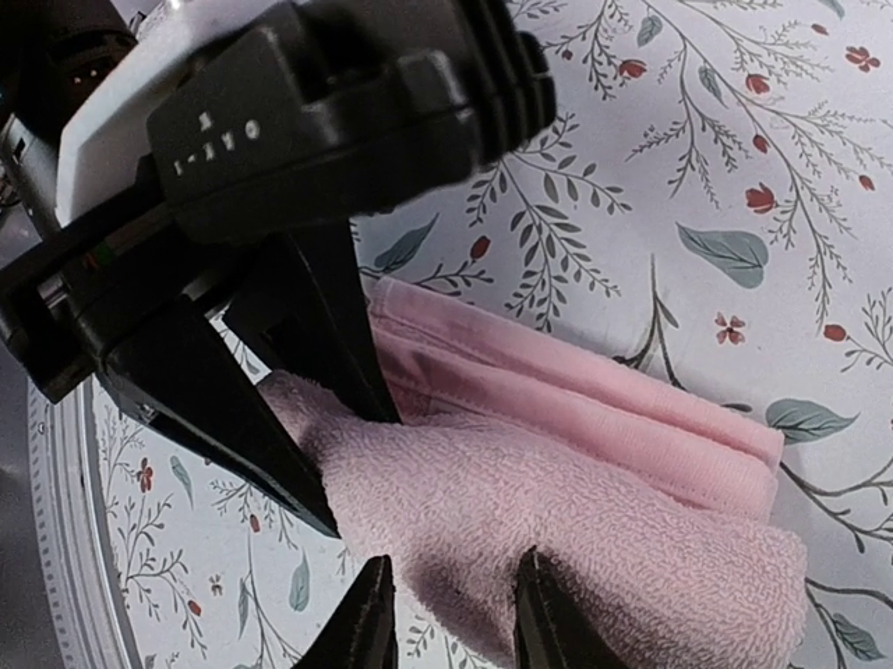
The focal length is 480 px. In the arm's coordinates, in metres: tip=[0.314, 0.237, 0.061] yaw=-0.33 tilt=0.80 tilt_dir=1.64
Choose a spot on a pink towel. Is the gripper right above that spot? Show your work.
Pink towel: pixel (586, 488)
Going straight down, the gripper lands at: (454, 574)
Error right in the image ≈ 0.028 m
Error up in the image ≈ 0.018 m
Image right, in the arm's axes = (cos(yaw), sin(yaw)) = (cos(-0.33), sin(-0.33)) = (0.946, -0.324)
Image up, in the arm's axes = (-sin(yaw), cos(yaw)) = (0.324, 0.946)
Move = error right · image right + error up · image up = 0.028 · (0.946, -0.324) + 0.018 · (0.324, 0.946) = (0.032, 0.008) m
Goal = tip + move = (0.314, 0.237) + (0.032, 0.008) = (0.346, 0.245) m
Length of the move = √(0.032² + 0.008²) = 0.033 m
Lined up (within 0.02 m)? 0.033 ≥ 0.02, so no
